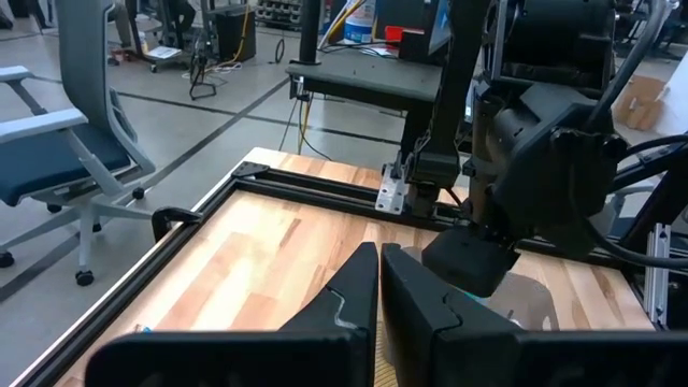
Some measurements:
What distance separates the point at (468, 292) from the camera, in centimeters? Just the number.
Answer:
26.8
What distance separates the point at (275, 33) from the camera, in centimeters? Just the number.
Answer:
541.9
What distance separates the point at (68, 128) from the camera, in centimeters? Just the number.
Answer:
117.9
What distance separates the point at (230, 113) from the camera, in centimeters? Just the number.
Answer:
306.2
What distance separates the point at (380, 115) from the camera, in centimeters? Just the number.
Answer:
339.0
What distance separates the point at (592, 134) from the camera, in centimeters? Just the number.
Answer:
18.6
